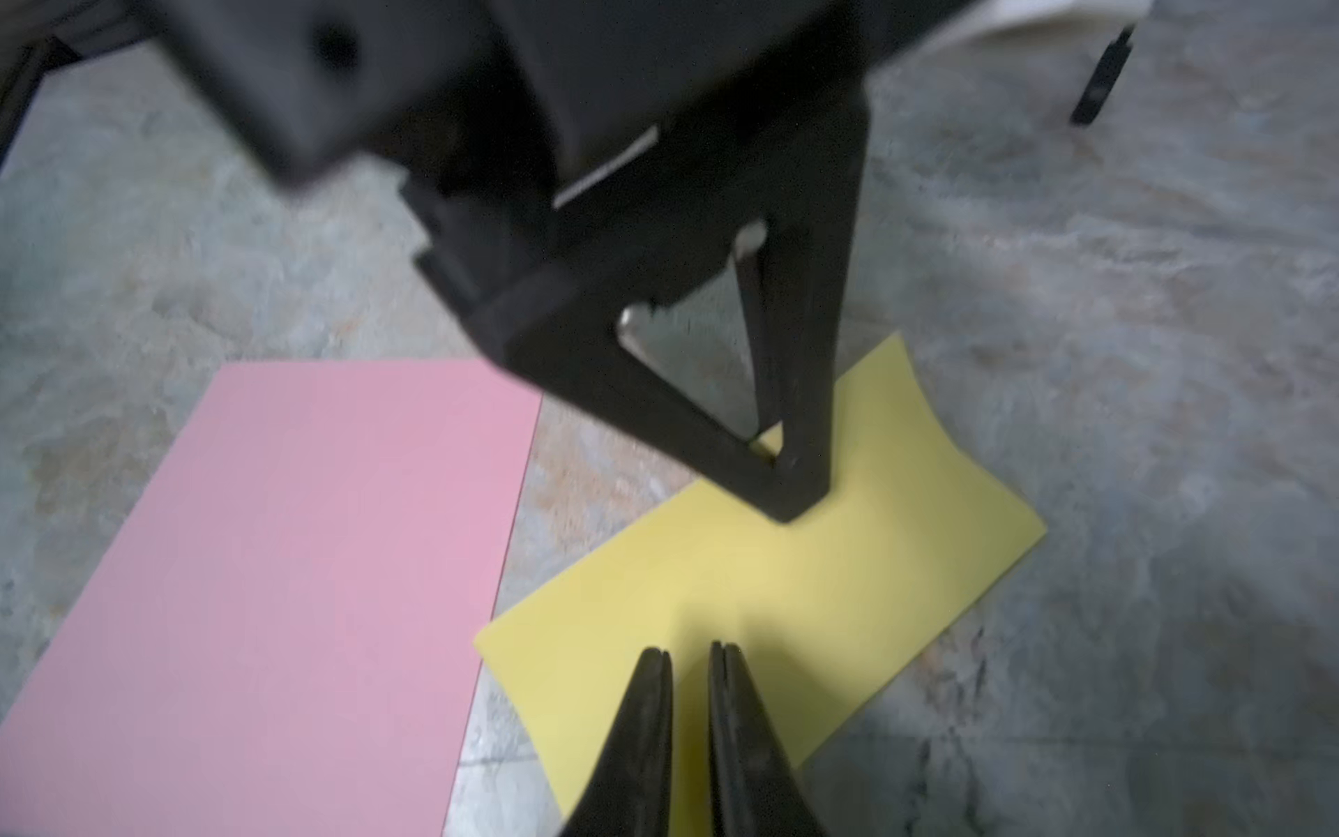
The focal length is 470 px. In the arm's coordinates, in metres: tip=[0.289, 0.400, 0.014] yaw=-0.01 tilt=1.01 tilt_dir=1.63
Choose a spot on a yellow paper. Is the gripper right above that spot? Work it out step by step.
Yellow paper: at (834, 579)
Going straight down, the gripper lands at: (687, 683)
Gap right in the picture ≈ 0.034 m
Gap up in the picture ≈ 0.020 m
Picture right, in the arm's axes = (cos(yaw), sin(yaw)) = (cos(-0.01), sin(-0.01)) = (1.000, -0.010)
Picture up, in the arm's axes = (-sin(yaw), cos(yaw)) = (0.010, 1.000)
Move = gap right * picture right + gap up * picture up = 0.034 * (1.000, -0.010) + 0.020 * (0.010, 1.000) = (0.034, 0.020) m
Goal = tip + move = (0.289, 0.400) + (0.034, 0.020) = (0.323, 0.420) m
Length of the move = sqrt(0.034^2 + 0.020^2) = 0.039 m
Lined up (within 0.02 m)? 0.039 >= 0.02, so no
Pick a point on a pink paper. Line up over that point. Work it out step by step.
Pink paper: at (290, 579)
Going straight down, the gripper lands at: (687, 683)
Gap right in the picture ≈ -0.109 m
Gap up in the picture ≈ 0.023 m
Picture right, in the arm's axes = (cos(yaw), sin(yaw)) = (cos(-0.01), sin(-0.01)) = (1.000, -0.010)
Picture up, in the arm's axes = (-sin(yaw), cos(yaw)) = (0.010, 1.000)
Move = gap right * picture right + gap up * picture up = -0.109 * (1.000, -0.010) + 0.023 * (0.010, 1.000) = (-0.109, 0.024) m
Goal = tip + move = (0.289, 0.400) + (-0.109, 0.024) = (0.180, 0.424) m
Length of the move = sqrt((-0.109)^2 + 0.024^2) = 0.112 m
Lined up to begin with (within 0.02 m)? 0.112 >= 0.02, so no
